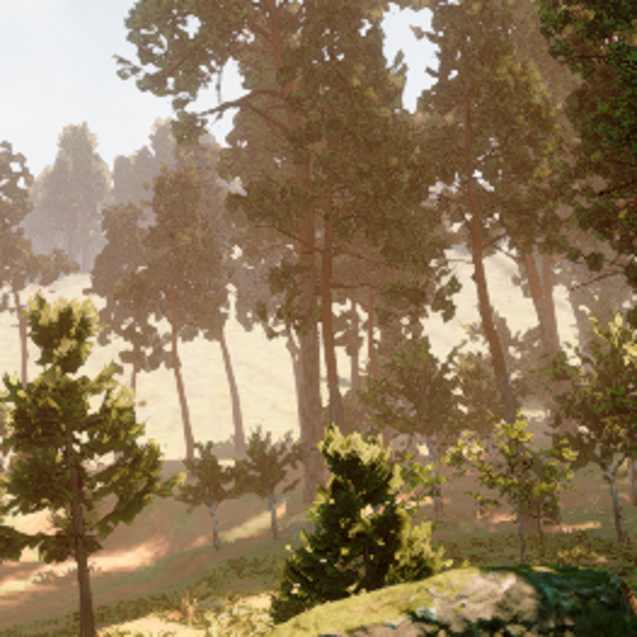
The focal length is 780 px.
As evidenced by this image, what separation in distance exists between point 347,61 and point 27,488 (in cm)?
2824

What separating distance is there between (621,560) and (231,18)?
1408 inches

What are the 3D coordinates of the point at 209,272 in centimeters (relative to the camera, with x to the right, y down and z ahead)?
(-879, -409, 6257)

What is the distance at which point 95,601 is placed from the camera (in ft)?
124

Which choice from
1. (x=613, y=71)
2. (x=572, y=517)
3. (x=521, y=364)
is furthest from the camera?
(x=521, y=364)

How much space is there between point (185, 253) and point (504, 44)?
1171 inches

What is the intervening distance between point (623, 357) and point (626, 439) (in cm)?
528

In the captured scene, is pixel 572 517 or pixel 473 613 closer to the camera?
pixel 473 613

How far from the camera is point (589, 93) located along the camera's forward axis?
112ft

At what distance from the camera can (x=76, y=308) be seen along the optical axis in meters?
25.9

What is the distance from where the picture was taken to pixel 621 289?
78.8 metres

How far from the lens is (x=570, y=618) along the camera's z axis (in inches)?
329

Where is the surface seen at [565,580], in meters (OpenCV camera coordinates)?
(2.66, 2.74, 8.73)

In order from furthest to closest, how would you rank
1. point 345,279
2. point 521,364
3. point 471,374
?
point 521,364 > point 345,279 > point 471,374

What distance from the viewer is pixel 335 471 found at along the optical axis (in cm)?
1367

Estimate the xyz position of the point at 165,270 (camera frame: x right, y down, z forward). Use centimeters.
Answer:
(-1248, -435, 6345)

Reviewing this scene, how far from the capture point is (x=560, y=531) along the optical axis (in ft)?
123

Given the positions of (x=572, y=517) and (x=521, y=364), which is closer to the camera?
(x=572, y=517)

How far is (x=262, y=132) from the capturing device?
2469 inches

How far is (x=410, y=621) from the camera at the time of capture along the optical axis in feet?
27.7

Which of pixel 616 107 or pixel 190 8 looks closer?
pixel 616 107

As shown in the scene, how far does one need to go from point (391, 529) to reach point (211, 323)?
49.1 m

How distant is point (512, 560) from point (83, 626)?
53.8ft
